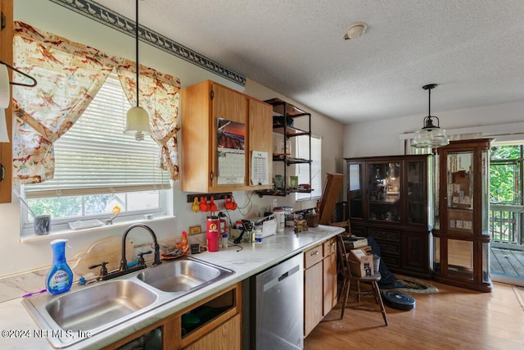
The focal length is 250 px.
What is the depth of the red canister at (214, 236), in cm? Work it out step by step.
Endpoints: (213, 216), (213, 252)
True size ≈ 26.8 cm
Size in pixels = 252 - 216 = 36 px
Depth = focal length · true size / size in pixels = 250 · 26.8 / 36 = 186.1 cm
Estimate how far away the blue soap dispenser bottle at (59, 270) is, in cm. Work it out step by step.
Endpoints: (64, 239), (57, 294)
True size ≈ 27.0 cm
Size in pixels = √((64 - 57)² + (294 - 239)²) = 55 px
Depth = focal length · true size / size in pixels = 250 · 27.0 / 55 = 122.7 cm
